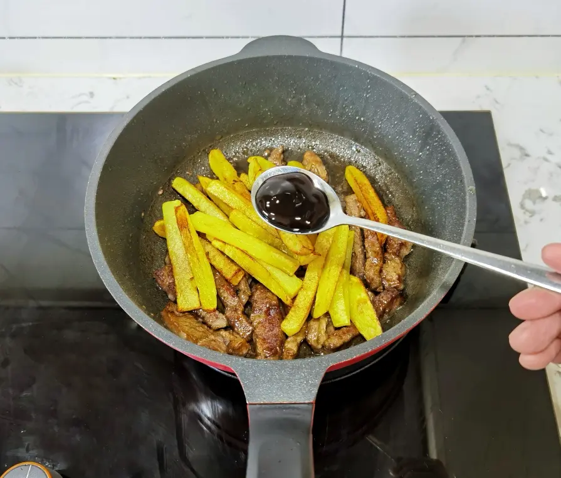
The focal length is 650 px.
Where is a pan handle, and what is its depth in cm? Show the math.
Location: (279, 46)
Edge pixels: (242, 48), (315, 46)
Size in the image = sqrt((315 - 242)^2 + (48 - 46)^2) = 73 px
Actual size ≈ 4.6 cm
Distance = focal length * actual size / size in the image = 650 * 4.6 / 73 = 41.0 cm
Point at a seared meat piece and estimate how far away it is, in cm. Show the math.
Location: (358, 237)
Edge pixels: (353, 194), (360, 279)
Size in the image = sqrt((360 - 353)^2 + (279 - 194)^2) = 85 px
Actual size ≈ 5.3 cm
Distance = focal length * actual size / size in the image = 650 * 5.3 / 85 = 40.5 cm
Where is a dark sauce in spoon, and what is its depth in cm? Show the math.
Location: (293, 202)
Edge pixels: (257, 190), (328, 215)
Size in the image = sqrt((328 - 257)^2 + (215 - 190)^2) = 75 px
Actual size ≈ 4.4 cm
Distance = focal length * actual size / size in the image = 650 * 4.4 / 75 = 38.1 cm
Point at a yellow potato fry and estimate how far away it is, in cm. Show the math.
Location: (179, 260)
Edge pixels: (167, 202), (190, 309)
Size in the image = sqrt((190 - 167)^2 + (309 - 202)^2) = 109 px
Actual size ≈ 6.5 cm
Distance = focal length * actual size / size in the image = 650 * 6.5 / 109 = 38.8 cm
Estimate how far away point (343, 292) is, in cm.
37.8
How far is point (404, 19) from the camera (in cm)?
46.9
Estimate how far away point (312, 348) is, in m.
0.382
